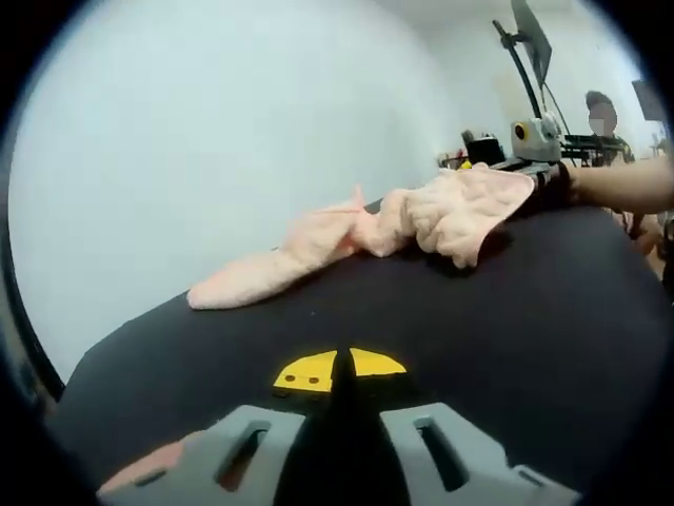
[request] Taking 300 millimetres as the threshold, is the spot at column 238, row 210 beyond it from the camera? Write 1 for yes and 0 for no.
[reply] 1
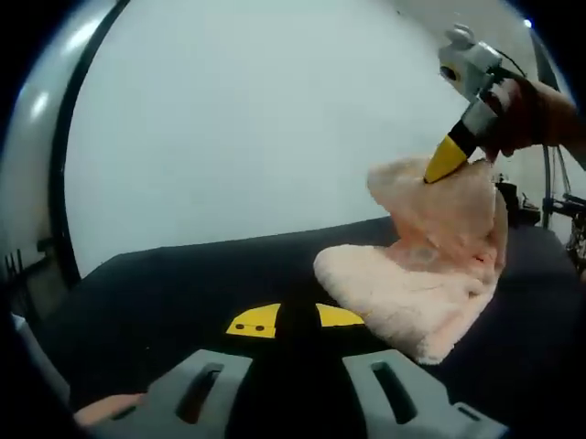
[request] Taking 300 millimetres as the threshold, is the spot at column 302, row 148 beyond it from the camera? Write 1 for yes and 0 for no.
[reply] 1
